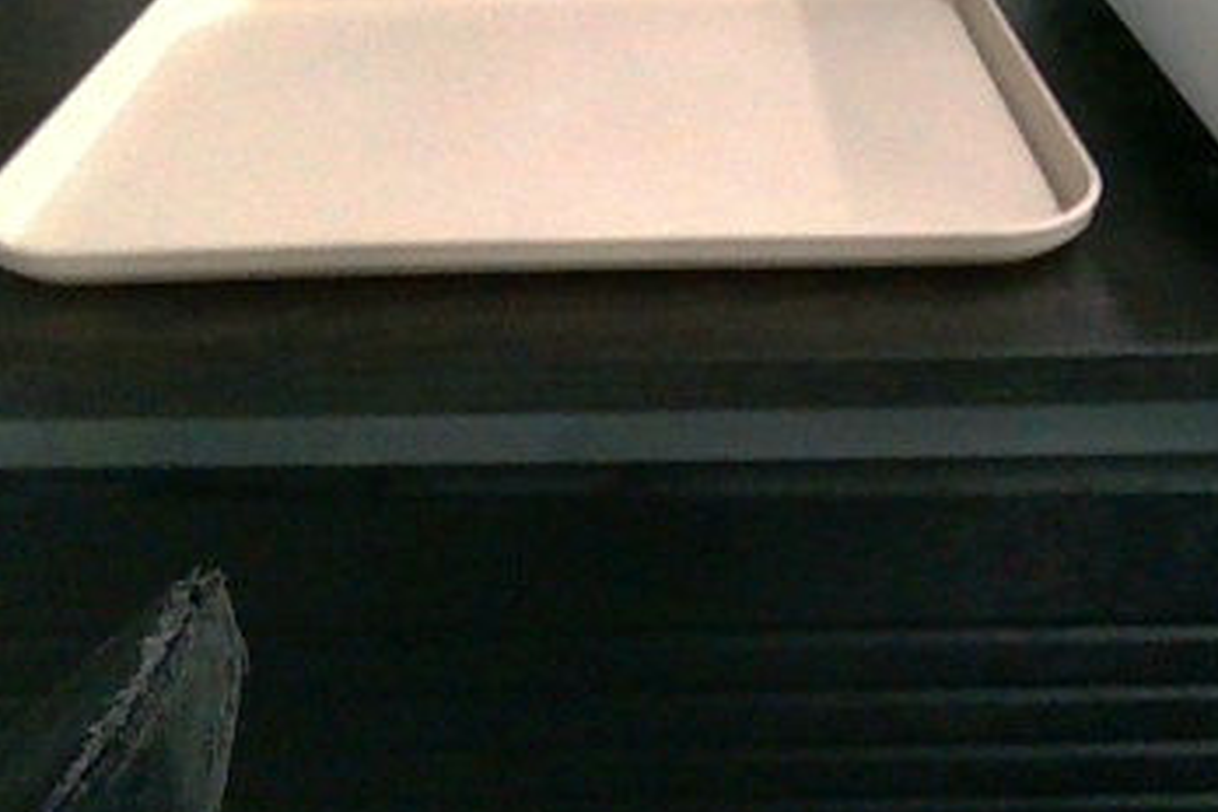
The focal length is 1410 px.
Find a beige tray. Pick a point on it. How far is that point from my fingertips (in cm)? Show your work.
Where the fingertips would meet: at (798, 598), depth ≈ 10.0 cm
Beige tray: at (715, 106), depth ≈ 45.6 cm
Ahead = object depth − fingertip depth = 45.6 − 10.0 = 35.6 cm
Right of the fingertips ≈ 0.4 cm
Down from the fingertips ≈ -7.9 cm
Distance = √(ahead² + right² + down²) = √(35.6² + 0.4² + (-7.9)²) = 36.5 cm
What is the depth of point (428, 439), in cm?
34.4
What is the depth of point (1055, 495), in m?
0.344
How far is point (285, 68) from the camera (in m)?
0.494
